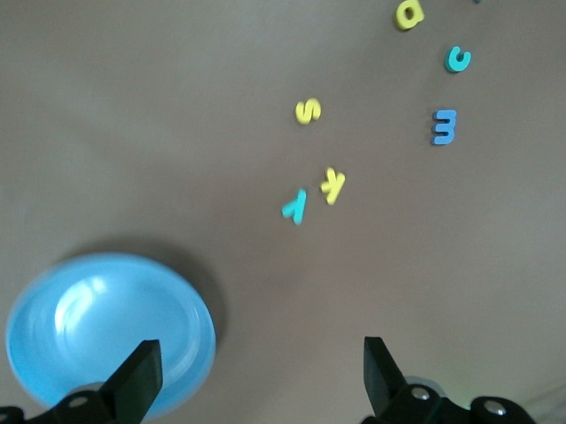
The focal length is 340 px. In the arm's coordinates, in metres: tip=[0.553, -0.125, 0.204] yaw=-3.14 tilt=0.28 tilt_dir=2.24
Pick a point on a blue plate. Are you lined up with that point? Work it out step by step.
Blue plate: pixel (85, 314)
Going straight down, the gripper lands at: (240, 215)
Error right in the picture ≈ -0.167 m
Error up in the picture ≈ -0.094 m
Picture right, in the arm's axes = (cos(yaw), sin(yaw)) = (cos(-3.14), sin(-3.14)) = (-1.000, -0.002)
Picture up, in the arm's axes = (-sin(yaw), cos(yaw)) = (0.002, -1.000)
Move = error right × picture right + error up × picture up = -0.167 × (-1.000, -0.002) + (-0.094) × (0.002, -1.000) = (0.167, 0.094) m
New position = tip + move = (0.553, -0.125) + (0.167, 0.094) = (0.720, -0.031) m
Length of the move = √(0.167² + 0.094²) = 0.192 m
Lined up (within 0.02 m)? 0.192 ≥ 0.02, so no
